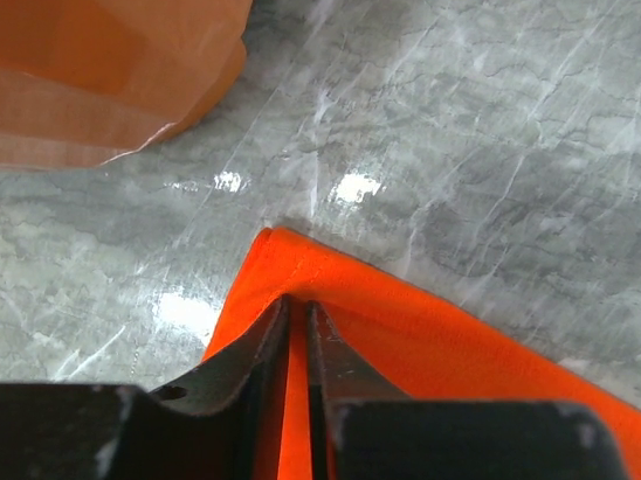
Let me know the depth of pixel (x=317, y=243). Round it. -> 0.15 m
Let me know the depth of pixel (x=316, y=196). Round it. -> 0.15 m
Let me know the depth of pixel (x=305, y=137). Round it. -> 0.15 m
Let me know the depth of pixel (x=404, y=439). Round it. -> 0.03 m
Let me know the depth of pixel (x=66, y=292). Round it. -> 0.17 m
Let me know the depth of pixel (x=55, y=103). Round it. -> 0.08 m
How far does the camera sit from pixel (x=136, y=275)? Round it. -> 0.16 m
